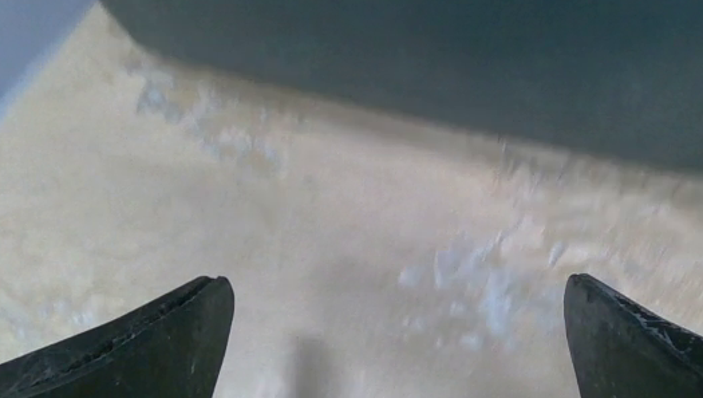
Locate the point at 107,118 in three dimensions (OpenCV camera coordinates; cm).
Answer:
(-10.2, -3.4, 25.9)

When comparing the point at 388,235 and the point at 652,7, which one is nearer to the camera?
the point at 652,7

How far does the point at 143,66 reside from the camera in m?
0.269

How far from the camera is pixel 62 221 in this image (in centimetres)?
24.1

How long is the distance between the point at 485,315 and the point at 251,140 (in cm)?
11.9

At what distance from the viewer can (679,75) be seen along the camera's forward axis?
16.0 centimetres

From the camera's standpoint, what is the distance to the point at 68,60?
275 mm

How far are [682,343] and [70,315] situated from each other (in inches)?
8.15

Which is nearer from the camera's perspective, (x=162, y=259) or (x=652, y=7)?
(x=652, y=7)

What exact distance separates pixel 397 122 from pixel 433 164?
2.5 centimetres

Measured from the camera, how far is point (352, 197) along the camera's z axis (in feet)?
0.756

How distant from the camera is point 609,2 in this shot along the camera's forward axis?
0.141m

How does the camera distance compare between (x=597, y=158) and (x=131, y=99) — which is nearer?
(x=597, y=158)

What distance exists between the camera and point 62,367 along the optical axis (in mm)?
92

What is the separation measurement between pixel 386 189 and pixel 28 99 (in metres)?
0.163

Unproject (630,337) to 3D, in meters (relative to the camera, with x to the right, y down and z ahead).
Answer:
(0.049, 0.024, 0.097)

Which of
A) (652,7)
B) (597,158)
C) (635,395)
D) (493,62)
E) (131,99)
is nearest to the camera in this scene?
(635,395)

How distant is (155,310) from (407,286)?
11.2 centimetres

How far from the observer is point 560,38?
0.527ft

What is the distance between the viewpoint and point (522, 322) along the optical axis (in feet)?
0.664

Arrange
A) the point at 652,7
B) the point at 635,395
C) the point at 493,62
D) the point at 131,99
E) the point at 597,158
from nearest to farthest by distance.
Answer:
1. the point at 635,395
2. the point at 652,7
3. the point at 493,62
4. the point at 597,158
5. the point at 131,99

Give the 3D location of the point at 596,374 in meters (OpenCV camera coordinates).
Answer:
(0.051, 0.037, 0.116)

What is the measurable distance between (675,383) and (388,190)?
157 millimetres
